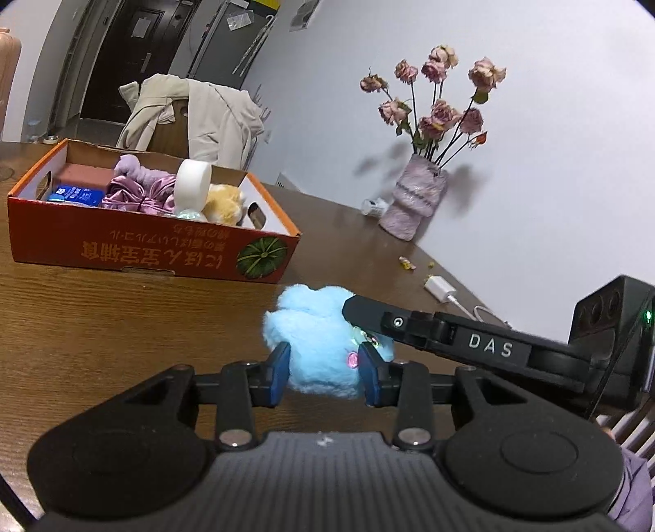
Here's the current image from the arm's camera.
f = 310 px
[request] Depth reading at the point at column 338, row 210, in centimetres? Return JSON.
[reply] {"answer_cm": 81.9}
[request] Depth reading at the point at column 561, row 285, in centimetres? Return JSON.
[reply] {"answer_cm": 55.8}
[request] Depth reading at the point at column 206, row 50, in centimetres? Return JSON.
[reply] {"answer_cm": 213.8}
[request] Depth reading at the point at column 373, row 119, in centimetres? Return JSON.
[reply] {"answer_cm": 110.3}
[request] Depth reading at the point at column 231, row 116, in centimetres? Return JSON.
[reply] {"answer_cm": 101.5}
[request] Depth reading at the point at column 246, row 131, in centimetres? Return JSON.
[reply] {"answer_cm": 106.5}
[request] Next, the distance between the point at column 373, row 119 and the point at column 338, row 210. (Unit: centimetres) Return JSON.
[reply] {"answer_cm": 55.0}
[request] How far off is the point at column 535, row 327 from whoever took this picture, in centimetres? Return JSON.
[reply] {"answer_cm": 60.4}
